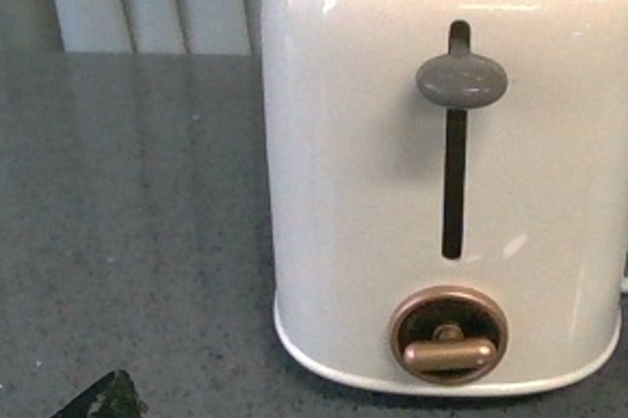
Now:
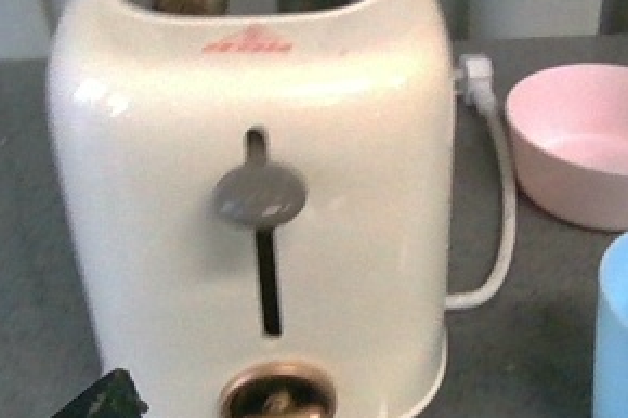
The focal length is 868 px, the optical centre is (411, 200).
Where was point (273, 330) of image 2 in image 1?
[453, 248]
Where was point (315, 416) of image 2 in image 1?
[484, 350]
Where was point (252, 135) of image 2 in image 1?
[456, 28]
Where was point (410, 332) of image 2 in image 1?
[592, 270]
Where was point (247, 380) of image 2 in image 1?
[420, 301]
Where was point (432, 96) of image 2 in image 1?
out of view
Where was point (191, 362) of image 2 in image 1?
[367, 277]
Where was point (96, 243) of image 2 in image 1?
[291, 142]
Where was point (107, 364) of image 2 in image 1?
[283, 281]
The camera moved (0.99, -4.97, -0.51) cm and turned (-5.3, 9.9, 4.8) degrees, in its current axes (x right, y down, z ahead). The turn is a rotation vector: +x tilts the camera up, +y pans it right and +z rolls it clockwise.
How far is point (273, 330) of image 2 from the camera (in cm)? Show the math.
Same point in image 1: (453, 248)
Lens distortion: small
Corrected for the turn = (453, 248) rotated by (5.3, -9.9, -4.8) degrees = (303, 170)
Shift in y = 170 - 330 = -160 px
Pixels from centre = 170 - 200 = -30 px
Depth = (focal length * move down - pixels from centre * move ahead) / shift = (868 * (-4.97) - (-30) * (-0.51)) / (-160) = (-4313.96 - 15.3) / (-160) = -4329.26 / (-160) = 27.1 cm
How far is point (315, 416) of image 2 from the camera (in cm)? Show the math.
Same point in image 1: (484, 350)
Lens distortion: small
Corrected for the turn = (484, 350) rotated by (5.3, -9.9, -4.8) degrees = (343, 268)
Shift in y = 268 - 416 = -148 px
Pixels from centre = 268 - 200 = 68 px
Depth = (focal length * move down - pixels from centre * move ahead) / shift = (868 * (-4.97) - 68 * (-0.51)) / (-148) = (-4313.96 - (-34.68)) / (-148) = -4279.28 / (-148) = 28.9 cm
